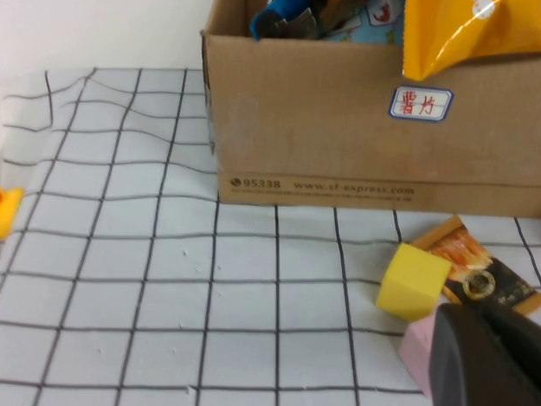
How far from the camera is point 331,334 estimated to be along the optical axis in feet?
1.16

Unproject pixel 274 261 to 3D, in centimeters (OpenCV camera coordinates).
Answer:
(0.3, 4.4, 39.7)

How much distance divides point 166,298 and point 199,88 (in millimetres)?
266

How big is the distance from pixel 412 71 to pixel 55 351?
0.28 m

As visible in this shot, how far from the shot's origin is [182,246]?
40.7 centimetres

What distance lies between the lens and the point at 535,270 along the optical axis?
395mm

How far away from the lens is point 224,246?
407mm

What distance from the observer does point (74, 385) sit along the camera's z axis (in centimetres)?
33.0

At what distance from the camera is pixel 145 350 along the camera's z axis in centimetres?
34.8

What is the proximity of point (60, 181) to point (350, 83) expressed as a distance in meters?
0.26

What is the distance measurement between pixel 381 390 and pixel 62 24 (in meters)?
0.46

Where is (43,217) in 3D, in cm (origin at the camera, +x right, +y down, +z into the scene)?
(-18.2, 1.2, 42.3)

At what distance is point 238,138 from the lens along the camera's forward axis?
380 mm

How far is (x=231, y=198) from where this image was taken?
1.420 ft

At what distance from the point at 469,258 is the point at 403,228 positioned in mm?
64

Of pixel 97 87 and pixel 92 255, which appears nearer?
pixel 92 255

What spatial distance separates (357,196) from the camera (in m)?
0.42

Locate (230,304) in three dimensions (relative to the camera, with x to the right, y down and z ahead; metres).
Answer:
(-0.028, 0.072, 0.372)

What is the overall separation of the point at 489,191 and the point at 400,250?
0.10 m

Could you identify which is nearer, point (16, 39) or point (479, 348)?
point (479, 348)

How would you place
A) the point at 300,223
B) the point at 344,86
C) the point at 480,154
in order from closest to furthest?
the point at 344,86, the point at 480,154, the point at 300,223

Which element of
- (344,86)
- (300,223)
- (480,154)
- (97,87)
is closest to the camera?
(344,86)

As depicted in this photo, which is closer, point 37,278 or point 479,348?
point 479,348
